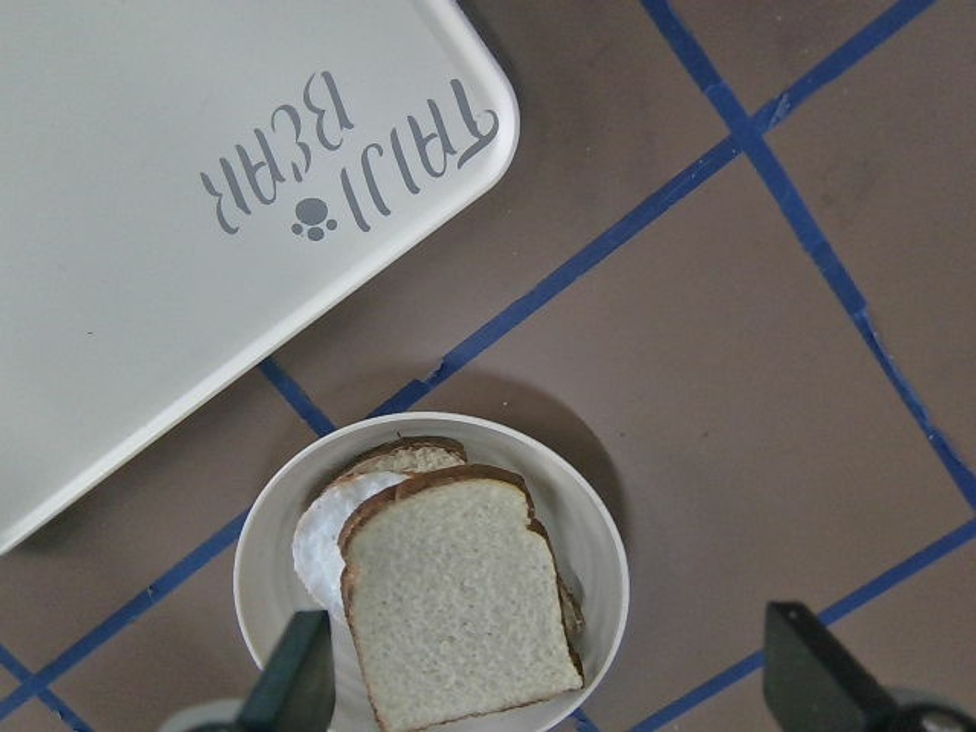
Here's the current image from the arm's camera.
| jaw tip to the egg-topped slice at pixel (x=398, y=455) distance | 19.5 cm. |
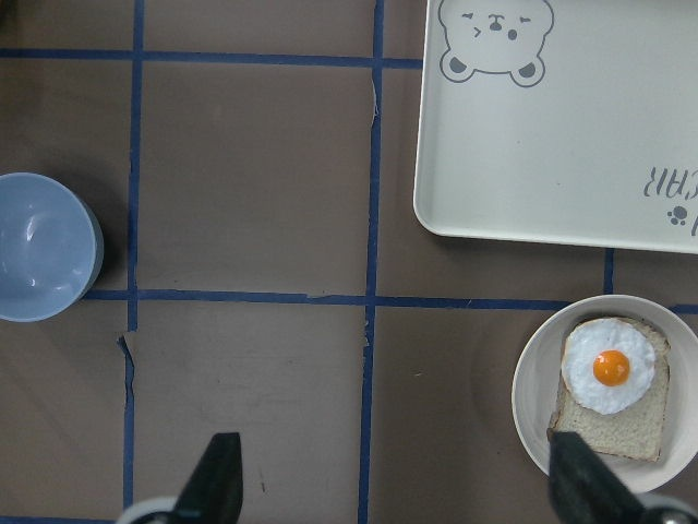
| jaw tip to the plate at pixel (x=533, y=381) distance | 38.7 cm. |
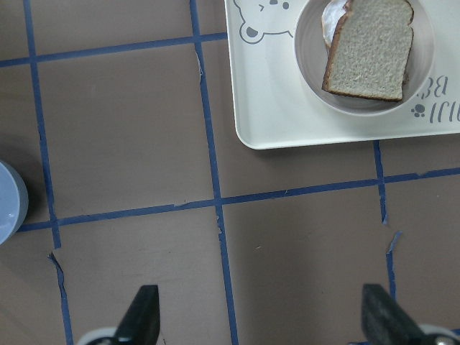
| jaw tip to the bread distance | 39.7 cm. |
